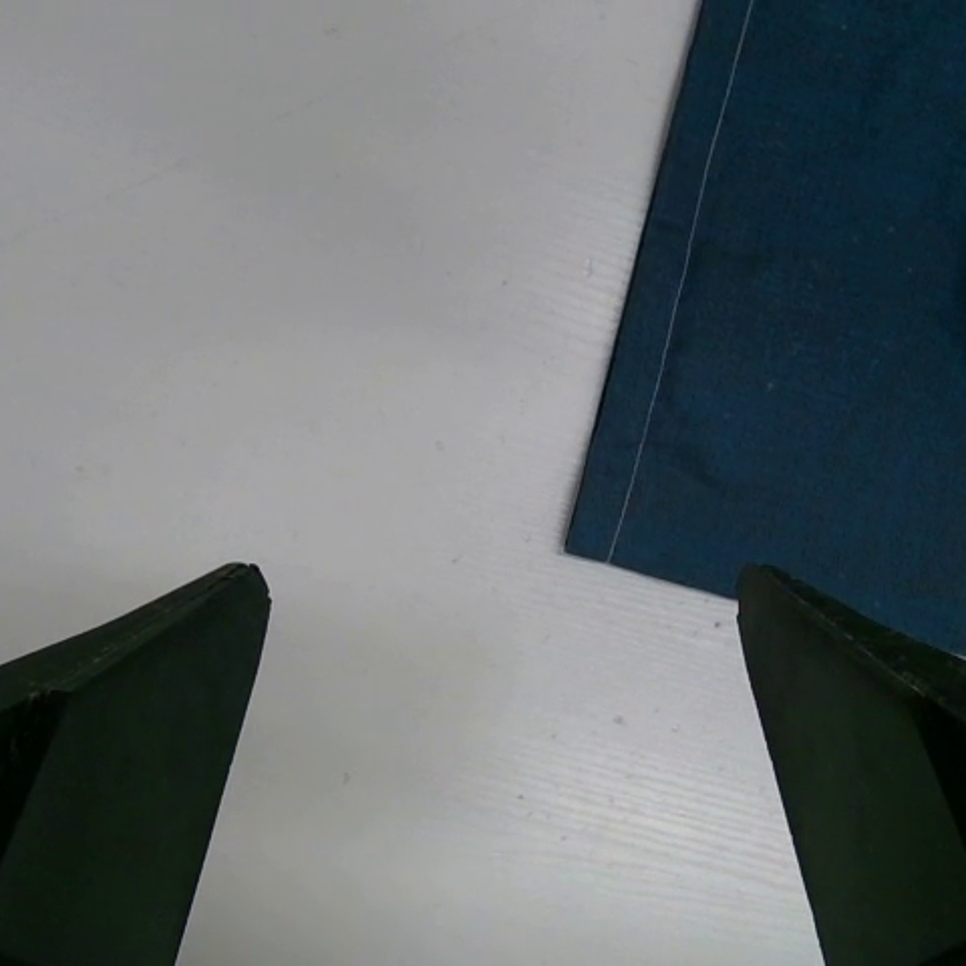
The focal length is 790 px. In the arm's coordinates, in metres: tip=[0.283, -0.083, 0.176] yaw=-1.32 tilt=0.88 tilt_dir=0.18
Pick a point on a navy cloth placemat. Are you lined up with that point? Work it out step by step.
Navy cloth placemat: pixel (844, 403)
Spot straight below the gripper: (483, 529)
Error right in the image ~ 0.148 m
Error up in the image ~ 0.050 m
Image right, in the arm's axes = (cos(yaw), sin(yaw)) = (cos(-1.32), sin(-1.32)) = (0.248, -0.969)
Image up, in the arm's axes = (-sin(yaw), cos(yaw)) = (0.969, 0.248)
Move = error right * image right + error up * image up = 0.148 * (0.248, -0.969) + 0.050 * (0.969, 0.248) = (0.085, -0.131) m
Target = tip + move = (0.283, -0.083) + (0.085, -0.131) = (0.368, -0.214) m
Distance to move = sqrt(0.085**2 + (-0.131)**2) = 0.156 m
Lined up (within 0.02 m)? 0.156 >= 0.02, so no
